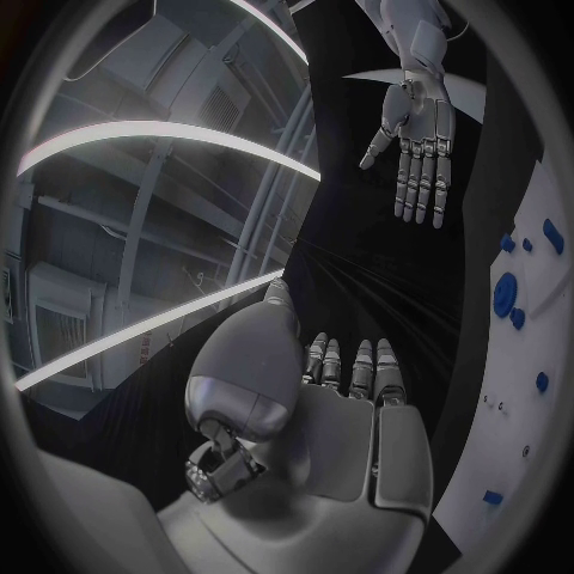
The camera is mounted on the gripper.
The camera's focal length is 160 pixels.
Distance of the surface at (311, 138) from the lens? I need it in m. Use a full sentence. The depth of the surface at (311, 138) is 2.71 meters.
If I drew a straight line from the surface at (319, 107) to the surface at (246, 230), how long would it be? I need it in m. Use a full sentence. The vector from the surface at (319, 107) to the surface at (246, 230) has a length of 1.67 meters.
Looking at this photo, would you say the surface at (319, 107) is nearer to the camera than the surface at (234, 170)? Yes
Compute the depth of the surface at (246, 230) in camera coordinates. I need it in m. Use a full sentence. The range from the camera to the surface at (246, 230) is 2.31 meters.
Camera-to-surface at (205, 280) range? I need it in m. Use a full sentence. The camera depth at the surface at (205, 280) is 2.17 meters.
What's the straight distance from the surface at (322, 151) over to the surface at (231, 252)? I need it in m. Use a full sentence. The actual distance between the surface at (322, 151) and the surface at (231, 252) is close to 1.78 meters.
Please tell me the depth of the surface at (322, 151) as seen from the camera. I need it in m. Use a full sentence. The distance from the camera to the surface at (322, 151) is 1.27 meters.
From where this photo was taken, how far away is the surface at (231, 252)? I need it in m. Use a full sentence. The distance from the camera to the surface at (231, 252) is 2.46 meters.
